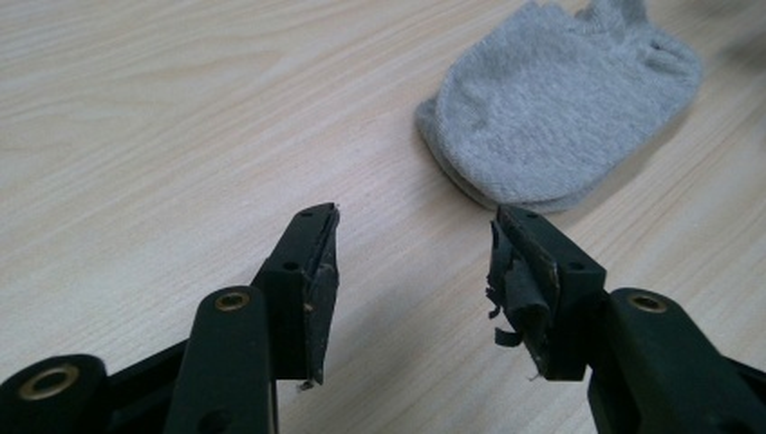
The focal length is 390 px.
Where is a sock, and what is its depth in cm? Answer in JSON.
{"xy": [559, 100], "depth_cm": 16.7}
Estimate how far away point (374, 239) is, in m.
0.142
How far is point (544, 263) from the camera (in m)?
0.073
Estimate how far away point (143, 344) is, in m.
0.117
